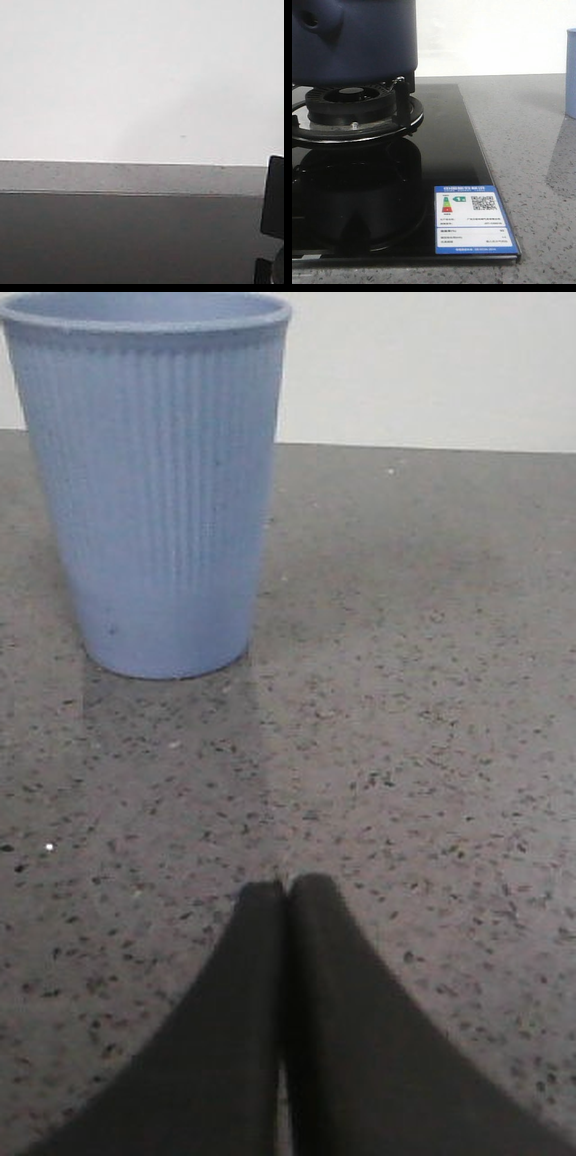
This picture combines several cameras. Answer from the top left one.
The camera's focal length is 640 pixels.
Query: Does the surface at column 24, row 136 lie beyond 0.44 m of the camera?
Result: Yes.
